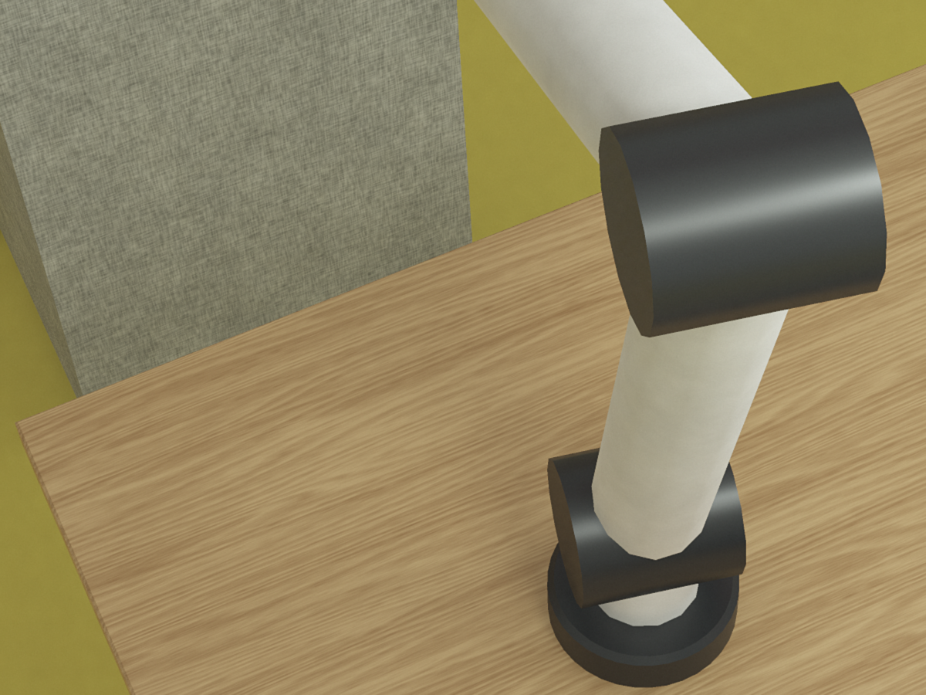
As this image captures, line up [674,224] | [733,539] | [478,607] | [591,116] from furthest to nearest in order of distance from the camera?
[478,607] > [733,539] > [591,116] > [674,224]

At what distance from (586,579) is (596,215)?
36.8cm

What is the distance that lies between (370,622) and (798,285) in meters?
0.578

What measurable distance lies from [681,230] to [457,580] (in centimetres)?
58.5

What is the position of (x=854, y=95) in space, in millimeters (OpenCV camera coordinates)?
(271, -174, 1674)

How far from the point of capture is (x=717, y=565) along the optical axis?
1.339 meters

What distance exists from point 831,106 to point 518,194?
5.697 ft

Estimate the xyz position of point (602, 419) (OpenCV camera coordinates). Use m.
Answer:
(0.088, 0.046, 1.526)

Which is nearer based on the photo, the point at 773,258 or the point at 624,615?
the point at 773,258

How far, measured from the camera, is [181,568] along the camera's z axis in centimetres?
147.6

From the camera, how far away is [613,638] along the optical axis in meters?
1.396

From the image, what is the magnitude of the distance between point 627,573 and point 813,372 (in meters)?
0.272

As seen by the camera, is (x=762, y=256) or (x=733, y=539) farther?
(x=733, y=539)

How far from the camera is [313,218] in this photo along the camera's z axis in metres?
2.368

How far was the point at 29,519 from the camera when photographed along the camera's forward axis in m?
2.448

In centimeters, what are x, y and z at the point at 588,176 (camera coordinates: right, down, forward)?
(13.9, -18.9, 267.7)

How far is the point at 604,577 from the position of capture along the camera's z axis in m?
1.327

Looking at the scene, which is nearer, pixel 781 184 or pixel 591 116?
pixel 781 184

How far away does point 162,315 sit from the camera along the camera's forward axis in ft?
7.807

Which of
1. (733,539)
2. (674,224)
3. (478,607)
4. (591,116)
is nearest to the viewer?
(674,224)

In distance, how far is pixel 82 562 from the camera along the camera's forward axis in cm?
148.2

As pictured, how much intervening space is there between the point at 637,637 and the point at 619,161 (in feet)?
1.702

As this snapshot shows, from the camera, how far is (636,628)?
4.589ft
